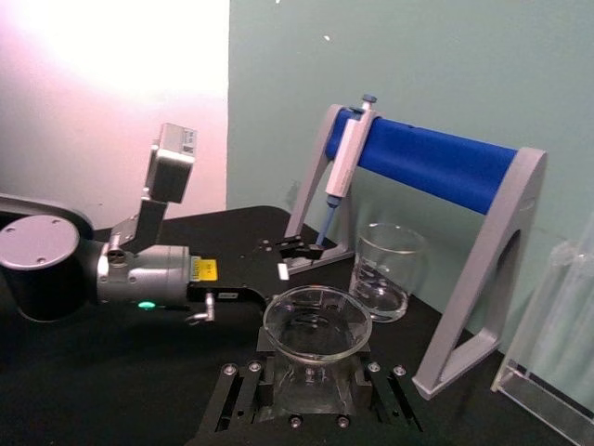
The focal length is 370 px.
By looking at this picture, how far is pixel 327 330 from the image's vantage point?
175 mm

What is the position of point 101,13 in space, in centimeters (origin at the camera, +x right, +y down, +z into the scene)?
(-42.2, -45.8, 79.0)

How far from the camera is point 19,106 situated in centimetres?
78.8

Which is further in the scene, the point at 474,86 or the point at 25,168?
the point at 25,168

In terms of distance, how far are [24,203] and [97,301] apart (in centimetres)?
10.7

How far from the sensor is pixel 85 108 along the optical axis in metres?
0.849

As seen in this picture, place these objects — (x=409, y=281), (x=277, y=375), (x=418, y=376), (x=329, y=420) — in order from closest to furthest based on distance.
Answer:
1. (x=329, y=420)
2. (x=277, y=375)
3. (x=418, y=376)
4. (x=409, y=281)

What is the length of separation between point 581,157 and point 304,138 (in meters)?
0.484

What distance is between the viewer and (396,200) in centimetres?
59.1

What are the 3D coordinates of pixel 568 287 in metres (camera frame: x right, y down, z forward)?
(0.277, 0.065, 0.367)

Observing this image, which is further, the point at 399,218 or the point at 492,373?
the point at 399,218

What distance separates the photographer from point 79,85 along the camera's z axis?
0.824 metres

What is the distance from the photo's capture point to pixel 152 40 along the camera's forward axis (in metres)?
0.857

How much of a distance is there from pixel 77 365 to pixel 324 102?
567 millimetres

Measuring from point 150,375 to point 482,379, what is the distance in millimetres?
380

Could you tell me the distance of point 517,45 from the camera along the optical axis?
409 millimetres

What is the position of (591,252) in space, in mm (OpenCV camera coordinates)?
(279, 27, 340)

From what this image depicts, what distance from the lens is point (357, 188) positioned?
2.154 ft

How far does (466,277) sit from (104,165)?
88.1 cm

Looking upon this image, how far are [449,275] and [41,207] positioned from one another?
1.656ft

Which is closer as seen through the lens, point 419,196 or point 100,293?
point 100,293

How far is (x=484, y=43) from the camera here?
17.28 inches

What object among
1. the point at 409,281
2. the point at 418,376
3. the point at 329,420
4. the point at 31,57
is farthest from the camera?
the point at 31,57
